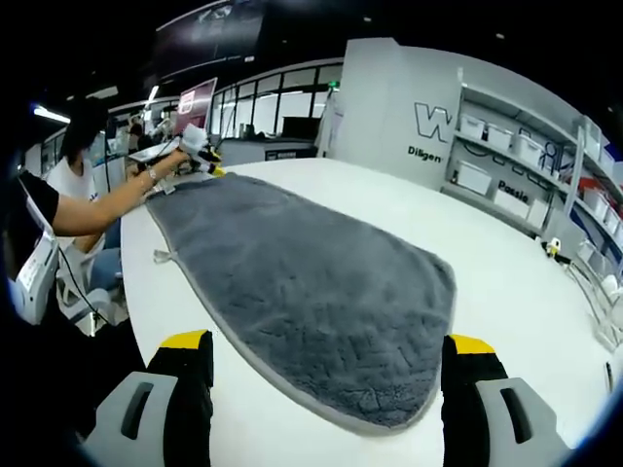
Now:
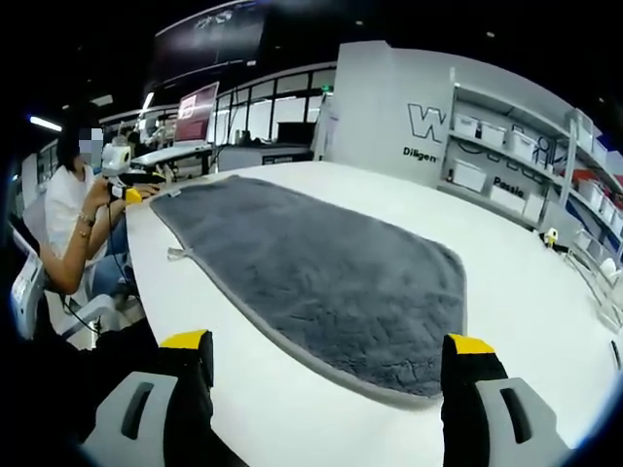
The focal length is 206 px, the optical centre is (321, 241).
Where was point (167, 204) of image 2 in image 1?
[160, 202]
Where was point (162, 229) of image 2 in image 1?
[152, 228]
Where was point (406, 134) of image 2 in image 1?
[411, 133]
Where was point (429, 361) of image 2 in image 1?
[396, 390]
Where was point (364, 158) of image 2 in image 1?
[368, 155]
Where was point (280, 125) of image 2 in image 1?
[285, 119]
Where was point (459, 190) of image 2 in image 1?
[463, 192]
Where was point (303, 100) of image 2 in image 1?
[309, 95]
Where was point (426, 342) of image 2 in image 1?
[399, 368]
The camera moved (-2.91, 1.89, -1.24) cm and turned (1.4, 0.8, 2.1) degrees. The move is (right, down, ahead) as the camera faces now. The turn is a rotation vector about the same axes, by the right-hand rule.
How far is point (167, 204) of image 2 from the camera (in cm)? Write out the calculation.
In image 1: (160, 202)
Lens distortion: too large to triangulate
Estimated depth ≈ 40.6 cm
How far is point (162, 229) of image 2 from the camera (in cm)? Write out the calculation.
In image 1: (152, 228)
Lens distortion: too large to triangulate
Estimated depth ≈ 31.6 cm
